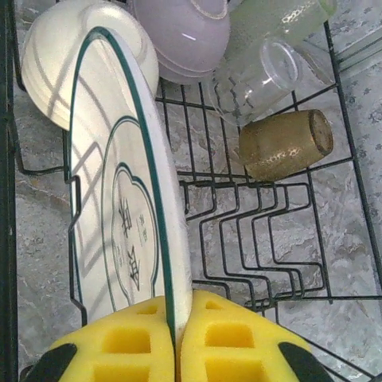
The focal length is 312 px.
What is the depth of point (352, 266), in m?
0.477
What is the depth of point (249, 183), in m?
0.387
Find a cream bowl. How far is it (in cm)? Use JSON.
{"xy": [49, 55], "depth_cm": 21.7}
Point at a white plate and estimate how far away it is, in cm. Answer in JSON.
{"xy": [116, 223], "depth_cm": 15.3}
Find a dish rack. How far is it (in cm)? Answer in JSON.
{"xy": [3, 199], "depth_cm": 14.1}
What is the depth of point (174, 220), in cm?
7.3
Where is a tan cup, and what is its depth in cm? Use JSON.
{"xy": [287, 143], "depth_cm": 31.8}
